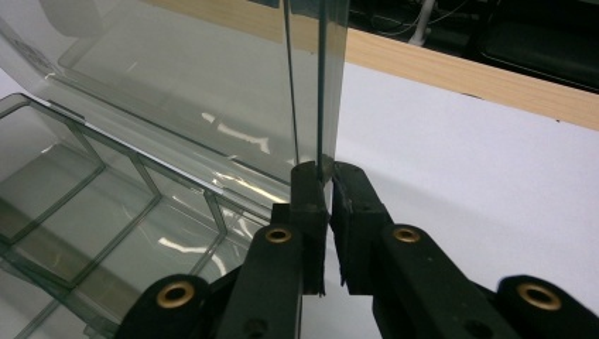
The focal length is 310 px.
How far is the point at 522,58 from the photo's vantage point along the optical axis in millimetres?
691

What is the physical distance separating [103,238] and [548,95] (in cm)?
37.5

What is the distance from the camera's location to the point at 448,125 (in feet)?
0.73

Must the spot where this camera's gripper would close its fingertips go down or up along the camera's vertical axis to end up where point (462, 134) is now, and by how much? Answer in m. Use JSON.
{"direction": "up", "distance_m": 0.031}

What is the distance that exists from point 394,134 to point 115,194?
0.610 feet

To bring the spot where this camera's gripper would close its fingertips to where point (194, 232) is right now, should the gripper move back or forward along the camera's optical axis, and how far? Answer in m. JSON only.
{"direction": "forward", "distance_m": 0.057}

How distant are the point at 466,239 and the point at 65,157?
0.25 meters

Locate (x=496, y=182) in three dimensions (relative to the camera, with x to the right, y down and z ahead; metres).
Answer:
(0.124, 0.009, 0.192)

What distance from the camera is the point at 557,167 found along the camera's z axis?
0.20 metres

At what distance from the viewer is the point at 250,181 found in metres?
0.17

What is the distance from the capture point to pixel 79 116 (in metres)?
0.18

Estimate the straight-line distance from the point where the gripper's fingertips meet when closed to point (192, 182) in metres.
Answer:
0.06

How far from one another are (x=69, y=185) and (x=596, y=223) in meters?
0.31

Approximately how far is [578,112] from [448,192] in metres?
0.19

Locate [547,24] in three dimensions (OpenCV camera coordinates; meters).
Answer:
(0.607, -0.352, 0.745)

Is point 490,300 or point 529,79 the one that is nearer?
point 490,300

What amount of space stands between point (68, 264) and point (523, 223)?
0.817ft

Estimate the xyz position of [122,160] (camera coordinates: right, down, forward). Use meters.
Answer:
(-0.107, -0.005, 0.185)

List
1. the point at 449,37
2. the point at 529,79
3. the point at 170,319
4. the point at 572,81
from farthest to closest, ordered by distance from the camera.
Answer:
the point at 449,37 > the point at 572,81 > the point at 529,79 > the point at 170,319

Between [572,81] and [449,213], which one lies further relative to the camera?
[572,81]

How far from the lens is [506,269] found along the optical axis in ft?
0.52

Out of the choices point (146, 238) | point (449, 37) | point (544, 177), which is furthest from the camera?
point (449, 37)

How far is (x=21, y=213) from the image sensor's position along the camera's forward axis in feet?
0.57

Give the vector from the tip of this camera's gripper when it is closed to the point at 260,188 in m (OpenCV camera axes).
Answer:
(-0.029, 0.004, 0.052)

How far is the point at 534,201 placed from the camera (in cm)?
18.4

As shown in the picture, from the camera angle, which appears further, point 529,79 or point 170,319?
point 529,79

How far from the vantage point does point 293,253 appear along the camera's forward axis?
64 mm
